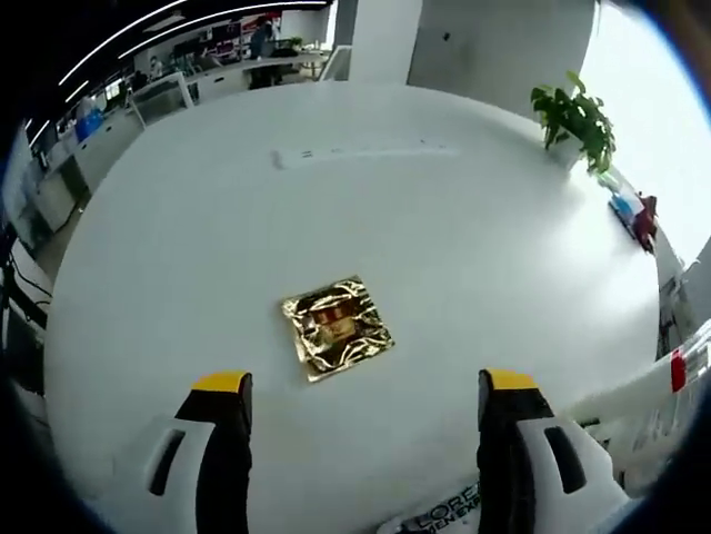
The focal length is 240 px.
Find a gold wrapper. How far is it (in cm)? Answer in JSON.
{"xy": [339, 328], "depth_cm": 15.8}
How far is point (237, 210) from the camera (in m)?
0.219
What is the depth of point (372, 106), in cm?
46.9
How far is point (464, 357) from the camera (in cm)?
15.4
